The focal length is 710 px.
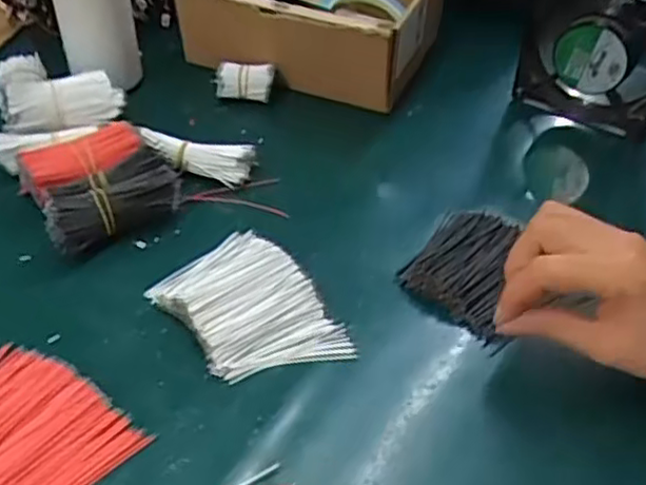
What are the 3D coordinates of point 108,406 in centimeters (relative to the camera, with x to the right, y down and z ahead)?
(-12.4, 9.5, 40.8)

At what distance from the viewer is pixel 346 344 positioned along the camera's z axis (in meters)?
0.450

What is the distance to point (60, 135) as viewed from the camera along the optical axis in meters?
0.593

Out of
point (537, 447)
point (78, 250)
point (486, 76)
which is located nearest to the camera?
point (537, 447)

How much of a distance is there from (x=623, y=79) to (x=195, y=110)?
371mm

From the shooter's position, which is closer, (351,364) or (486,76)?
(351,364)

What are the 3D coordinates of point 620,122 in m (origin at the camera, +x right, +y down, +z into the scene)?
(0.250, -0.101, 0.598)

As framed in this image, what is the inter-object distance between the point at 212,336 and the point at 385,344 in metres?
0.109

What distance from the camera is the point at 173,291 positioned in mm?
470

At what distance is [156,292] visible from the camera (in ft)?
1.580

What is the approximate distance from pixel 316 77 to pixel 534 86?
22.8cm

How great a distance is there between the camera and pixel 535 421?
16.31 inches

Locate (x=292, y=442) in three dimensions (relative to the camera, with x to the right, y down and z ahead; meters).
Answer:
(-0.017, 0.111, 0.394)

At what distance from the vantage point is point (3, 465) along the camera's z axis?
370mm

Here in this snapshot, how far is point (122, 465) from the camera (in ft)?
1.263

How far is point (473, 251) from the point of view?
48.2cm

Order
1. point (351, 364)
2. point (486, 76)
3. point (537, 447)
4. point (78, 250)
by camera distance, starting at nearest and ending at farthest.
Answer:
point (537, 447)
point (351, 364)
point (78, 250)
point (486, 76)

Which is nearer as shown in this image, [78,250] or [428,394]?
[428,394]

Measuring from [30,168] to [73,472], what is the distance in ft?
0.856

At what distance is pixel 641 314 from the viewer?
0.367m

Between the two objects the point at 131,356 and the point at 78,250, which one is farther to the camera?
the point at 78,250

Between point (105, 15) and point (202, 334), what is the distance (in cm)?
38.2

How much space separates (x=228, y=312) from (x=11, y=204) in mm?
236
